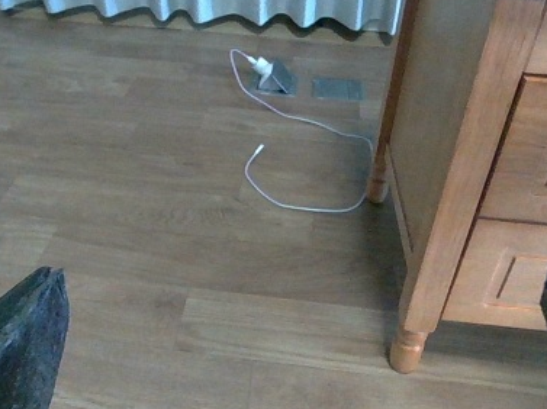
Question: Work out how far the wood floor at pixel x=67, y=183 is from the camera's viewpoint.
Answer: approximately 103 cm

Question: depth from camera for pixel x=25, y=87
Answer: approximately 132 cm

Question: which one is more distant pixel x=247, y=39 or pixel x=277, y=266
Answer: pixel x=247, y=39

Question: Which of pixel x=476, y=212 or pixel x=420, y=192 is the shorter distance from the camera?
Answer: pixel x=476, y=212

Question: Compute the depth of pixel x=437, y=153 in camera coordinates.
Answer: approximately 60 cm

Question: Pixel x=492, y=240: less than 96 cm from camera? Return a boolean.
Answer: true

